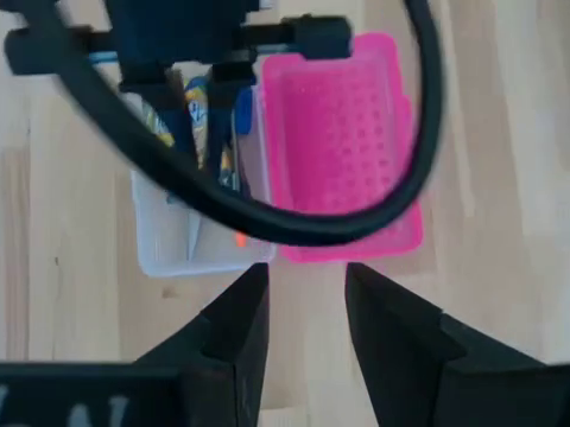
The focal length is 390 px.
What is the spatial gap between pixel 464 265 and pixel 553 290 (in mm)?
94

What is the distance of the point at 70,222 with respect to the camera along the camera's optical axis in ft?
1.302

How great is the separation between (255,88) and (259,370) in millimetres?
343

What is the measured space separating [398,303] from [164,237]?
0.348 meters

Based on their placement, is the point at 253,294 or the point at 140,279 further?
the point at 140,279

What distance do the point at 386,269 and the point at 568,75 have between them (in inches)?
11.53

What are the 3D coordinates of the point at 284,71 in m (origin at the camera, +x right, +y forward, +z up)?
(-0.001, 0.412, 0.153)

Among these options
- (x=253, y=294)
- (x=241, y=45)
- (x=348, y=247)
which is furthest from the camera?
(x=348, y=247)

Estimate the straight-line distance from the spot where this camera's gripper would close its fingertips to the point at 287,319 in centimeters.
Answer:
29.8

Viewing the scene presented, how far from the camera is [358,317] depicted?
9.2cm

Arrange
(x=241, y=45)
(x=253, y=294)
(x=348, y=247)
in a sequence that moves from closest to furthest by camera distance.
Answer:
(x=253, y=294)
(x=241, y=45)
(x=348, y=247)

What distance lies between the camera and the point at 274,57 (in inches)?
15.55

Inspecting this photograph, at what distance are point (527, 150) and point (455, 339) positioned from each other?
0.432 metres

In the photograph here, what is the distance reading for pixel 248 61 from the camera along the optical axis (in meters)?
0.214

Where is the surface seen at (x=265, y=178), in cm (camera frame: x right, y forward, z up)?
(-2.0, 38.7, 3.6)

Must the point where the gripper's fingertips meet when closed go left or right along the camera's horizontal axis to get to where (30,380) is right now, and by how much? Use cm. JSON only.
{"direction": "left", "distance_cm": 2.9}

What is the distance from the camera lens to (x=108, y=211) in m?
0.399

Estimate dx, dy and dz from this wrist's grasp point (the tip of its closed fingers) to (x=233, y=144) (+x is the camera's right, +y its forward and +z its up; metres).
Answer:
(-0.059, 0.280, 0.089)

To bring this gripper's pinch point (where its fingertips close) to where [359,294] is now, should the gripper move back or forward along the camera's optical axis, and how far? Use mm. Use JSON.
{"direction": "back", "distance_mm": 20}

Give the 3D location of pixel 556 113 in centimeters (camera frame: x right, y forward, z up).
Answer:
(29.2, 42.2, 10.8)

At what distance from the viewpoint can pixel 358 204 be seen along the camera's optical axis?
15.74 inches

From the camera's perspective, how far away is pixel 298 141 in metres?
0.407

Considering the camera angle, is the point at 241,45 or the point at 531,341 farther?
the point at 531,341

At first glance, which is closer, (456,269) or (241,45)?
(241,45)

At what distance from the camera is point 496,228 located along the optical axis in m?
0.408

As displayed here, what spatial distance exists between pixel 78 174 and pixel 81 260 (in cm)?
9.2

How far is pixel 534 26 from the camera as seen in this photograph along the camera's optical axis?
0.431 meters
